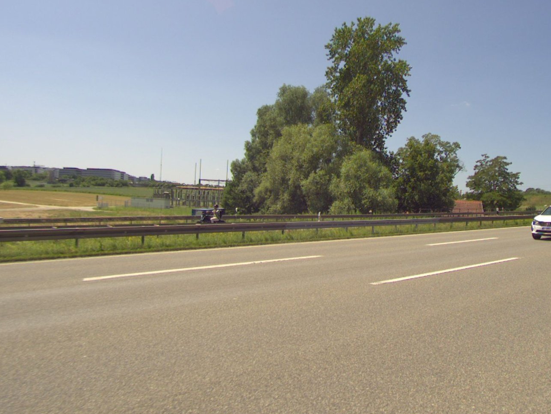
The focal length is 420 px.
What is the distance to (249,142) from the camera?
72824mm

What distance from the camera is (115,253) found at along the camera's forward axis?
507 inches

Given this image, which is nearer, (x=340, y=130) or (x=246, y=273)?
(x=246, y=273)

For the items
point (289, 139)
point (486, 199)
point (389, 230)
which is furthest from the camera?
point (486, 199)

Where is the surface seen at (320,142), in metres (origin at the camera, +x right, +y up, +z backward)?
(5.91, 8.04, -54.68)

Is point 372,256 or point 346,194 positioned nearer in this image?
point 372,256

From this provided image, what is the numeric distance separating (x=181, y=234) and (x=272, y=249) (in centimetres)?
359

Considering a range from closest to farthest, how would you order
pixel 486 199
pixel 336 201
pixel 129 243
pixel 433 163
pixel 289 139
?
pixel 129 243, pixel 336 201, pixel 289 139, pixel 433 163, pixel 486 199

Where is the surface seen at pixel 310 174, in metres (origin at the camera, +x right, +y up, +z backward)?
(4.33, 3.84, -51.39)

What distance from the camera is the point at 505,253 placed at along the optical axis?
42.6ft

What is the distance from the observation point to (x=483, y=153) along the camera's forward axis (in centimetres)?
7635

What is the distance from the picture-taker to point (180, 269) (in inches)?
390

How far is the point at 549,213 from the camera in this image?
63.1 feet

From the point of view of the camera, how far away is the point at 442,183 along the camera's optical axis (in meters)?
61.5

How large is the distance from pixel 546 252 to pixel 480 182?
222 feet

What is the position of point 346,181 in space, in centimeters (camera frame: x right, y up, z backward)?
(844, 293, -4954)

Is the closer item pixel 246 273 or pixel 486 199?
pixel 246 273

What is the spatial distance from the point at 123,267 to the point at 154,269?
2.73ft

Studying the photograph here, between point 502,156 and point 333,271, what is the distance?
7522 cm

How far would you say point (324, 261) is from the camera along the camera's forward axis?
1116 cm

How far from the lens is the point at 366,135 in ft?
196

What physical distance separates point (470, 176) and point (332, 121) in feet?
97.7

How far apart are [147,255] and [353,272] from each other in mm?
6307
